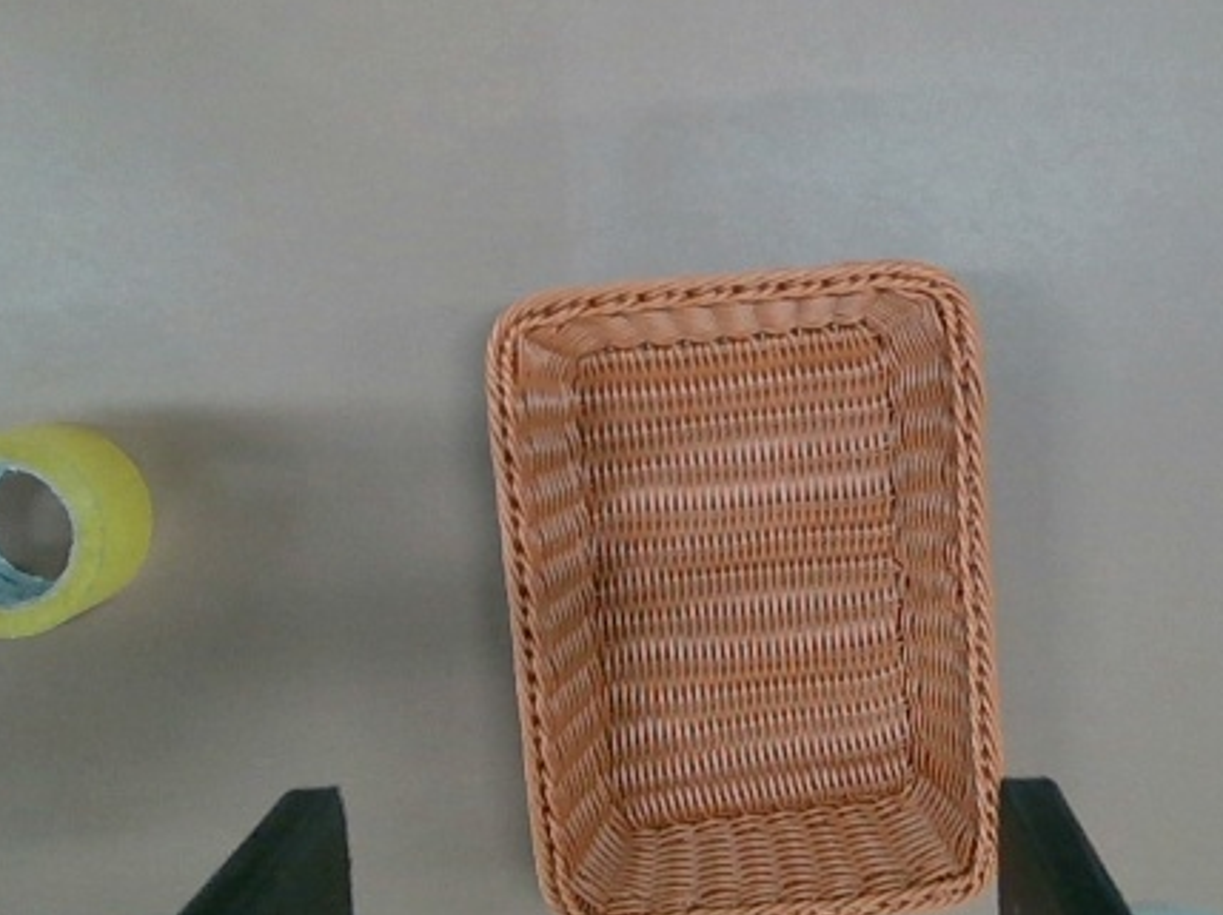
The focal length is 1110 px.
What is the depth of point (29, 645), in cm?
61.8
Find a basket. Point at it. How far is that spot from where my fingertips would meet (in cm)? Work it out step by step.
Where the fingertips would meet: at (675, 802), depth ≈ 16.4 cm
Basket: at (514, 565), depth ≈ 55.2 cm
Forward = object depth - fingertip depth = 55.2 - 16.4 = 38.8 cm
Right of the fingertips ≈ -10.6 cm
Down from the fingertips ≈ 2.3 cm
Distance = √(forward² + right² + down²) = √(38.8² + (-10.6)² + 2.3²) = 40.3 cm
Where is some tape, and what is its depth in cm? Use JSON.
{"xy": [21, 534], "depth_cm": 61.4}
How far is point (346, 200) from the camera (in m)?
0.597
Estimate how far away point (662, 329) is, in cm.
58.3
